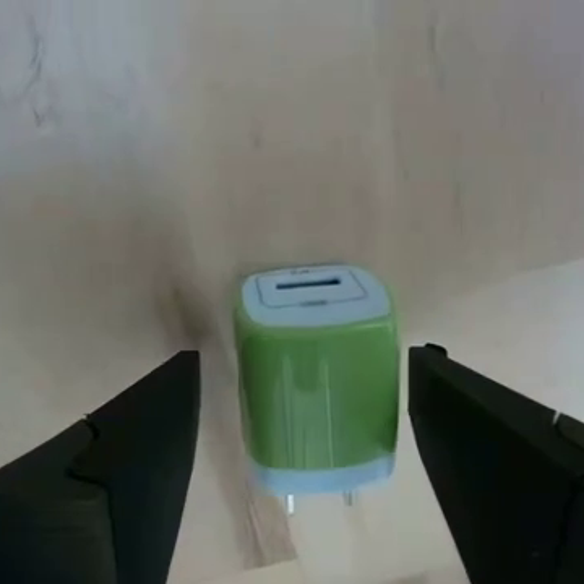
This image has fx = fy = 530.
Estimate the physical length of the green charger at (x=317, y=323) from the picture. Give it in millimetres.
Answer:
44 millimetres
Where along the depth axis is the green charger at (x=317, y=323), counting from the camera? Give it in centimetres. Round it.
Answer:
9 centimetres
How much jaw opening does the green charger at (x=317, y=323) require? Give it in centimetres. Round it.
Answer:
3 centimetres
